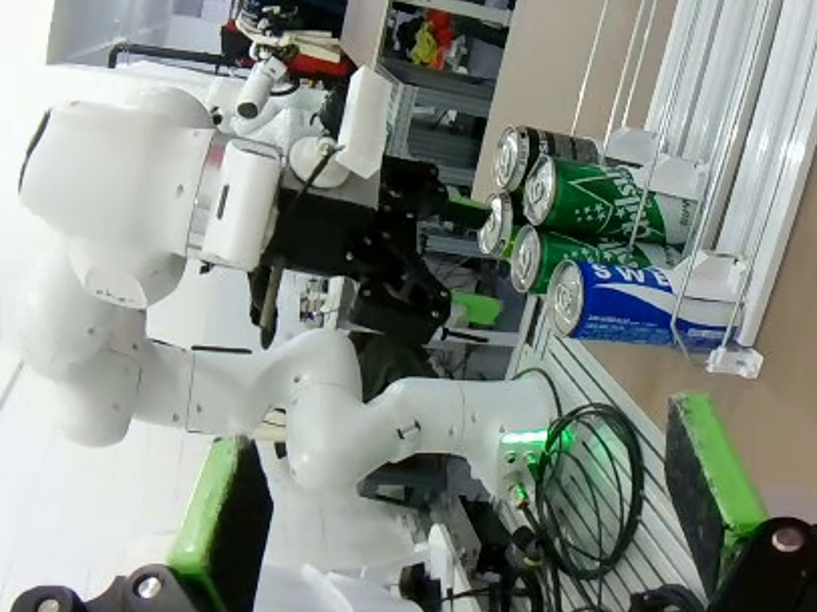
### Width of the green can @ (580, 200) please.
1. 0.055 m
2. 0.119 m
1

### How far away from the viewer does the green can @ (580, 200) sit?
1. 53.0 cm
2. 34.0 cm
1

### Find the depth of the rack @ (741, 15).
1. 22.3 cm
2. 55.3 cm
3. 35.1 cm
2

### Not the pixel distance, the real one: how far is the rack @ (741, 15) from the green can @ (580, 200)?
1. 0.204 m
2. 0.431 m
1

